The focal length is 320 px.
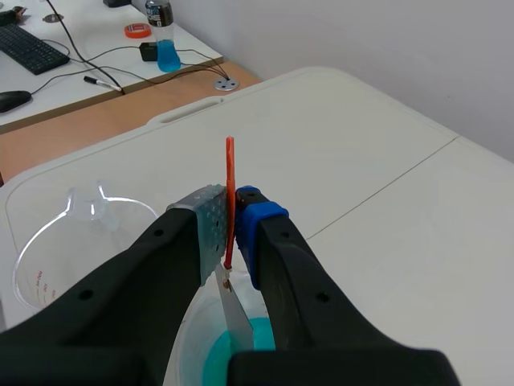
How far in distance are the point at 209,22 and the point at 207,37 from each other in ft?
0.20

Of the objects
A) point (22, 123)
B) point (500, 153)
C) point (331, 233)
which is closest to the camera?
point (331, 233)

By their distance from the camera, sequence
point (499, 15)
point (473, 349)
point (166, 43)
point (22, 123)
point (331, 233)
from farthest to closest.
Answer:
point (166, 43) > point (22, 123) > point (499, 15) > point (331, 233) > point (473, 349)

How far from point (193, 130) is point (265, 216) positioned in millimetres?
351

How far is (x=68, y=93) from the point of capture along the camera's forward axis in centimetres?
84.7

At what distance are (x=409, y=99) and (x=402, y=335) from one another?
1.576 feet

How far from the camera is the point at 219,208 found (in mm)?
116

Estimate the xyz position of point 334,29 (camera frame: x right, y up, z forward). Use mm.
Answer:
(153, 344, 664)

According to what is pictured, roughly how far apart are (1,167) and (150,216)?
56.1cm

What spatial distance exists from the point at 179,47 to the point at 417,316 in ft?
3.41

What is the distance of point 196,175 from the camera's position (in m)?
0.37

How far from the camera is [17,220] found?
322 mm

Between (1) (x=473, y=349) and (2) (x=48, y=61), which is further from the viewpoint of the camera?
(2) (x=48, y=61)

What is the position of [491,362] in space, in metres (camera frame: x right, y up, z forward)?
(0.188, -0.140, 0.253)

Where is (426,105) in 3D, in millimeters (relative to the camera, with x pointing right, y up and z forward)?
(307, 159, 583)

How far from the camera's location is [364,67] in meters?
0.65

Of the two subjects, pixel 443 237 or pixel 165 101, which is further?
pixel 165 101

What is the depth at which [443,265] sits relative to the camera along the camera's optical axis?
0.31 metres

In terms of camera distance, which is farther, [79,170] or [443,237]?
[79,170]

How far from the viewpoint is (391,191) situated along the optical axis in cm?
37.2

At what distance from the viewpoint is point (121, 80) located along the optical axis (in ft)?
2.94

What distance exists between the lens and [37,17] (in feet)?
3.85

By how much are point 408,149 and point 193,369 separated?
0.37 meters
